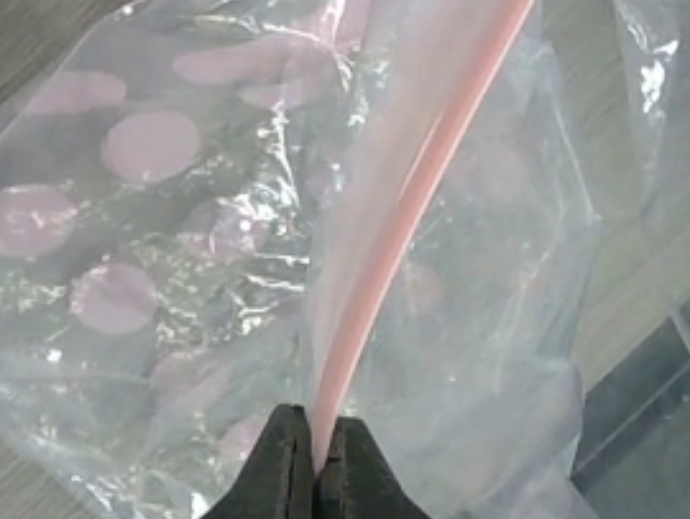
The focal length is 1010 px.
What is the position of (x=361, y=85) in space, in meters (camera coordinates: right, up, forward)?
(0.005, 0.054, 0.316)

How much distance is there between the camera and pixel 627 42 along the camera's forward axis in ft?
1.163

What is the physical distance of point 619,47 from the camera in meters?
0.354

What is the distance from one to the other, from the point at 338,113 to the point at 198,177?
48 millimetres

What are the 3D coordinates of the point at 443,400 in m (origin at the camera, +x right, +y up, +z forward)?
(0.036, -0.052, 0.368)

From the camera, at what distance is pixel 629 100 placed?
363mm

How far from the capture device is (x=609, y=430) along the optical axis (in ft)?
1.366

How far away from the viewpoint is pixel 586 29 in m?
0.346

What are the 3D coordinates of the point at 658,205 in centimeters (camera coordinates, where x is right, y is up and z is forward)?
(12.0, 2.0, 38.5)

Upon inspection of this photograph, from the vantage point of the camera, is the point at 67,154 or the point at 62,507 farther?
the point at 62,507

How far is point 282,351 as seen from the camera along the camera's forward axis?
0.330 meters

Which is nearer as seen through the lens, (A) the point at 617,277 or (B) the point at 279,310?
(B) the point at 279,310

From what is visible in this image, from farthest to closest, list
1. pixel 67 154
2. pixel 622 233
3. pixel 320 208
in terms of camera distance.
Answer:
1. pixel 622 233
2. pixel 320 208
3. pixel 67 154

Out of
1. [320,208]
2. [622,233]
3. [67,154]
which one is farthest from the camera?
[622,233]

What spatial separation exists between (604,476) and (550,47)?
18.6 centimetres

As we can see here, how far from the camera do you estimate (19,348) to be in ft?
0.995

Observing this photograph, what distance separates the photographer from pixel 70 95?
0.287 meters

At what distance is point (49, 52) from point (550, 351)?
0.698 ft

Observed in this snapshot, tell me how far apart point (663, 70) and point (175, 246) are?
187 millimetres

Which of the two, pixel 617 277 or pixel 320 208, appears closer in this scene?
pixel 320 208

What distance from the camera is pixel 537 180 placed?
1.167ft

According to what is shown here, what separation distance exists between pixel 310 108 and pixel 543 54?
3.39 inches

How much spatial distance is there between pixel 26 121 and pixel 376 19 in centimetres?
10.9
